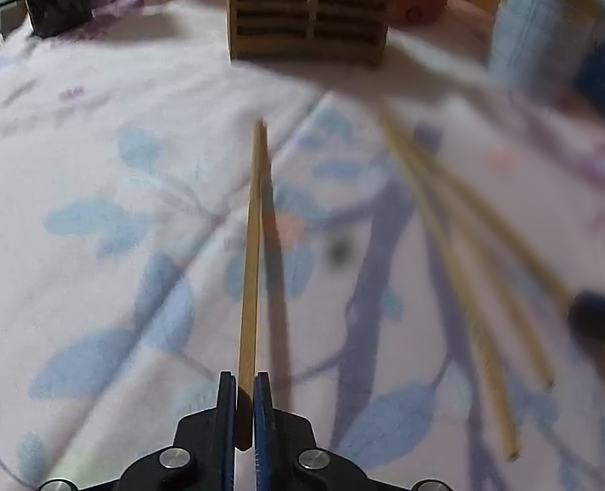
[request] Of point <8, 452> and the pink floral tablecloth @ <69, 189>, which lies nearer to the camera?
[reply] point <8, 452>
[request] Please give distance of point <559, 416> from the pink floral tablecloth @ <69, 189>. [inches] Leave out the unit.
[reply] 11.8
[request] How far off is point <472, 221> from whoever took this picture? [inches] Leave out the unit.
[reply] 8.9
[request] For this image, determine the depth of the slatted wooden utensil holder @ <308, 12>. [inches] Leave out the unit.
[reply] 11.2
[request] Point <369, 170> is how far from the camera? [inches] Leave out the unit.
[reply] 9.3
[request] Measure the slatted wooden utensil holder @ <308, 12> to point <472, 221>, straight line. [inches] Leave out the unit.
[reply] 8.4
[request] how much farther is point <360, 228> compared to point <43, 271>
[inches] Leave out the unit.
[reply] 1.9
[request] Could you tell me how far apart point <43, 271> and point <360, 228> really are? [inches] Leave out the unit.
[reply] 6.5
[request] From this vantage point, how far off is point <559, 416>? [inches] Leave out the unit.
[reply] 6.0
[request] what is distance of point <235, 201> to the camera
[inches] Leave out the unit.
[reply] 8.0
